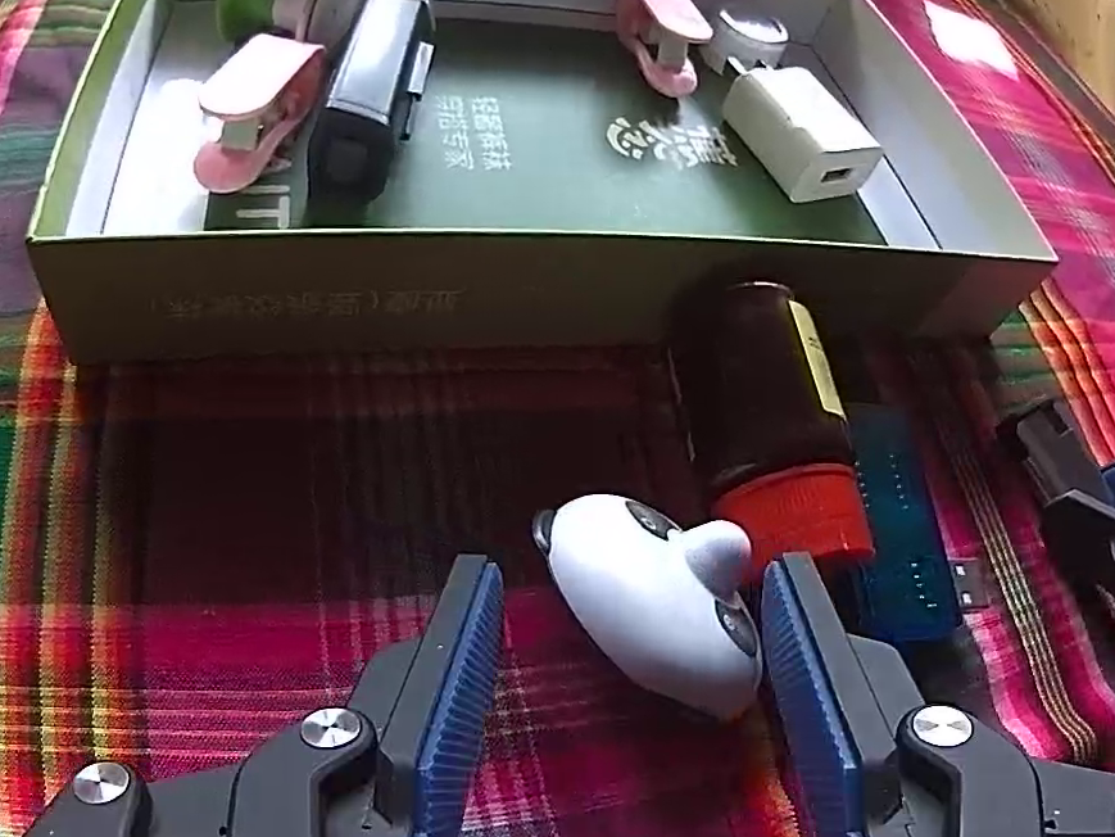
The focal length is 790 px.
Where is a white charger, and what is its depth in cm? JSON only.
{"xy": [817, 150], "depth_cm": 21.3}
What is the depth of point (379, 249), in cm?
13.2
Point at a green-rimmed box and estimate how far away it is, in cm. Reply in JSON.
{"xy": [553, 203], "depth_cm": 19.7}
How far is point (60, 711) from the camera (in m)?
0.099
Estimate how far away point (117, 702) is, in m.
0.104
